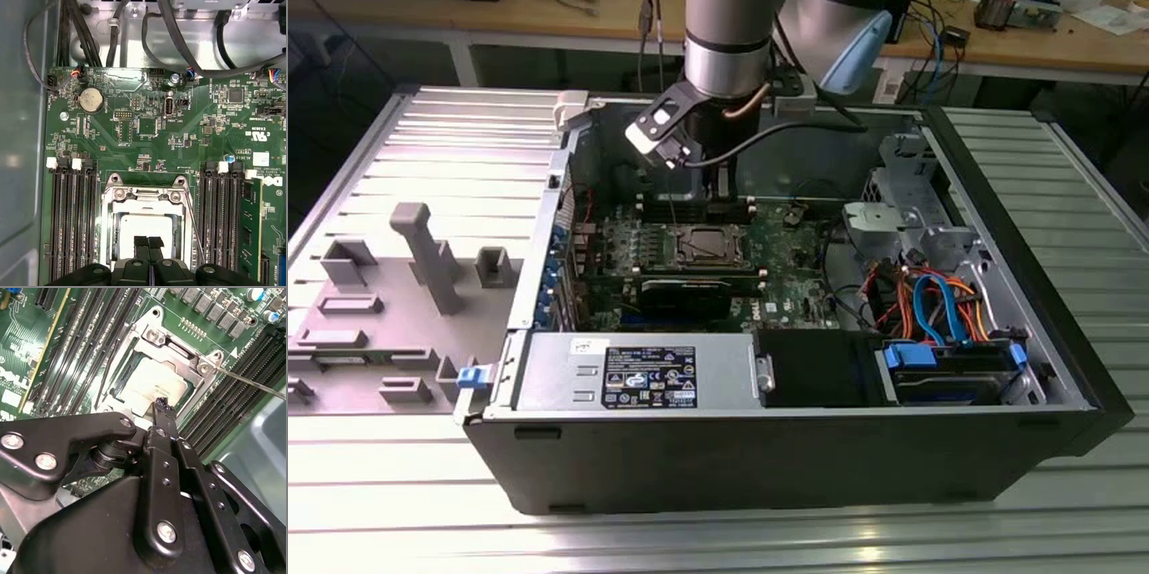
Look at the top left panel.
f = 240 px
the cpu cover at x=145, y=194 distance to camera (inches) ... 7.6
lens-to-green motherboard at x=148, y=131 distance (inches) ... 8.0
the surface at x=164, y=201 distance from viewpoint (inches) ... 7.6
